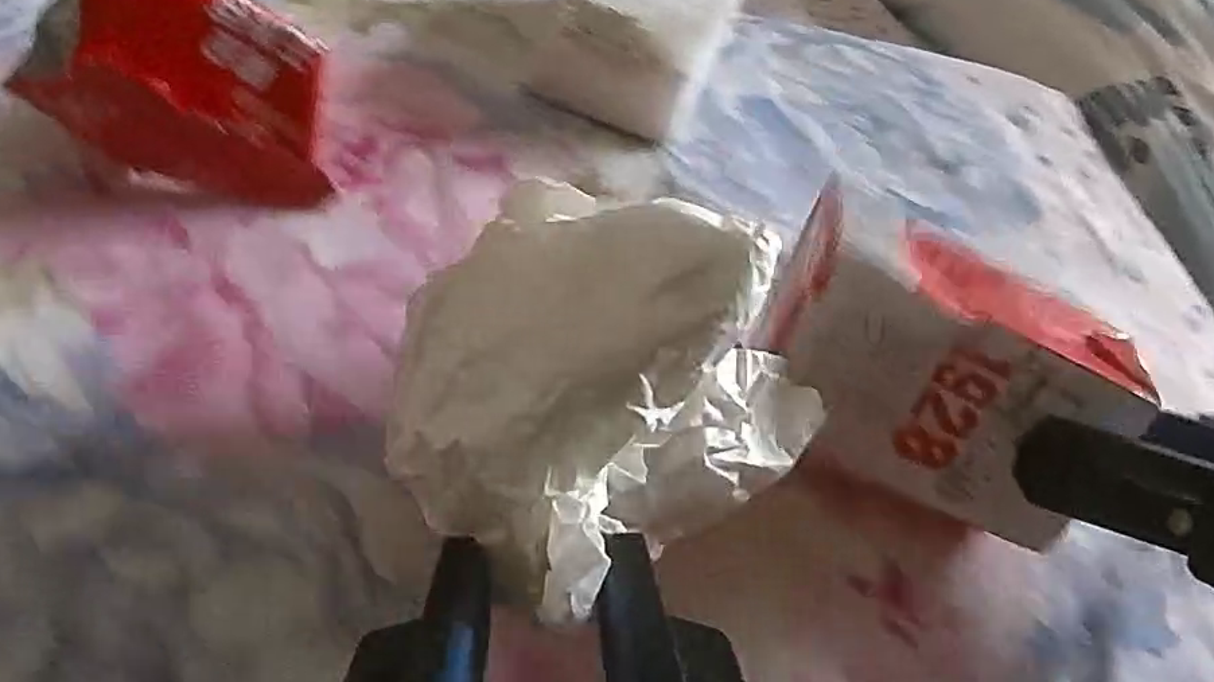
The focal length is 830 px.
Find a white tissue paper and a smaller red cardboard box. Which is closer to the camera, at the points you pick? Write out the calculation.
White tissue paper: at (578, 385), depth ≈ 10.4 cm
Smaller red cardboard box: at (937, 355), depth ≈ 14.4 cm
Comparison: 10.4 < 14.4
Answer: white tissue paper
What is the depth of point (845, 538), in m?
0.168
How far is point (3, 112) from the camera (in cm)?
19.2
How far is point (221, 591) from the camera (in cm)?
13.4
